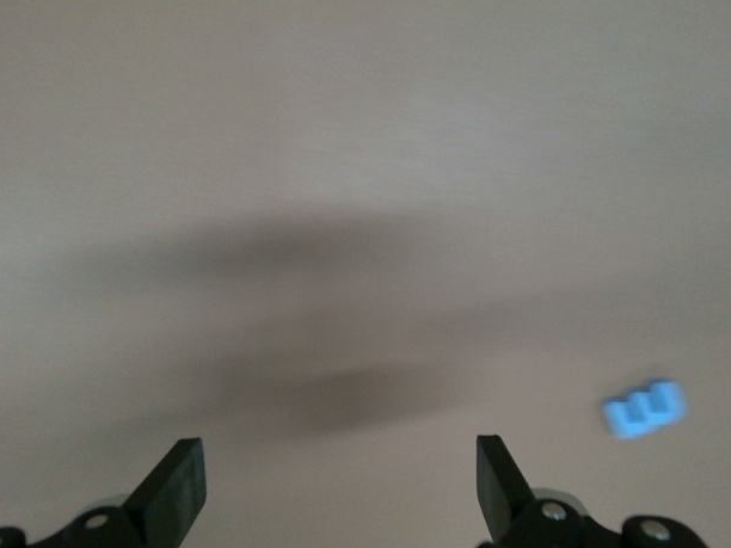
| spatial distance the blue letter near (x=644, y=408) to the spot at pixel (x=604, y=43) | 20 centimetres |
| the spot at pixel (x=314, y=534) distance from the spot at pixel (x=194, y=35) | 29 centimetres |
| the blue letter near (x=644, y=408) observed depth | 26 centimetres |
